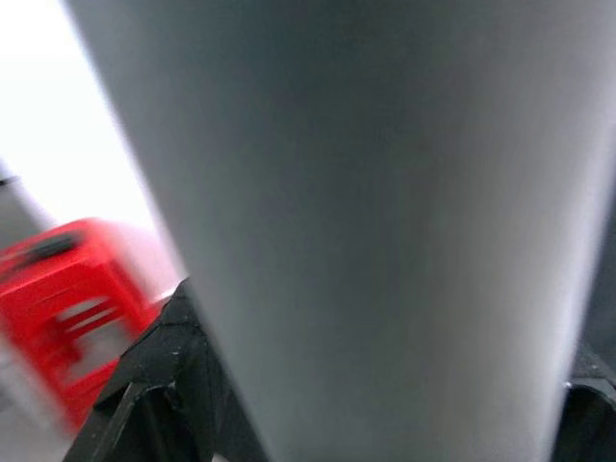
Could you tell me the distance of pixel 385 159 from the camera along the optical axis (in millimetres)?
37

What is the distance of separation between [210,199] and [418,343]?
0.030 metres

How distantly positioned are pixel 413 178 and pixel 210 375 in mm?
49

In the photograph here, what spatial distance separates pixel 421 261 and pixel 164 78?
1.19 inches

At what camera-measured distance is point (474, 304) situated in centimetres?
4.7

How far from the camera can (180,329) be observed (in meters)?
0.068

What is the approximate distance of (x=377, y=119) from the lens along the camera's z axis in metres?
0.036

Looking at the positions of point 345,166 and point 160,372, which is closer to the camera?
point 345,166

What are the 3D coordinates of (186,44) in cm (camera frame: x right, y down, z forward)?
(-1.0, -1.4, 3.2)

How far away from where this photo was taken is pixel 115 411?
0.198 ft

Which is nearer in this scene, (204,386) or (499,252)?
(499,252)

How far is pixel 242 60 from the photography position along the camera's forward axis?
0.034 meters

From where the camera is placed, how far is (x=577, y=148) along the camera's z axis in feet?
0.126

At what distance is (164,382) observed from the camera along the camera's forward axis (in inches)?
2.36

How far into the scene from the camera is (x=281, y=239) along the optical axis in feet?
0.140

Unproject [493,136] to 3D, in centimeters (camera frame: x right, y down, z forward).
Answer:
(1.7, -0.8, 3.8)

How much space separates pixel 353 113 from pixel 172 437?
59mm

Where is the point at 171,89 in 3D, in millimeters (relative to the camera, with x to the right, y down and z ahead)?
(-12, -11, 33)

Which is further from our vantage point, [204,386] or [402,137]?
[204,386]
